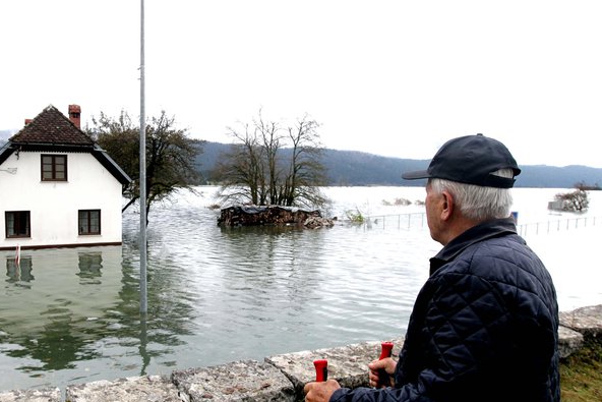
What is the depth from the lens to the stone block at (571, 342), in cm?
477.7
